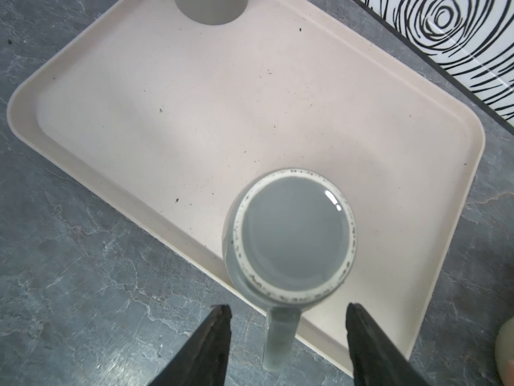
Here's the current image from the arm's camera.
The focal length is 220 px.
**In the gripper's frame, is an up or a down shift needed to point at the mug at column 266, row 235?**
The gripper should go up.

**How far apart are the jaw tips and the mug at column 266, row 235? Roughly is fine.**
I estimate 4 centimeters.

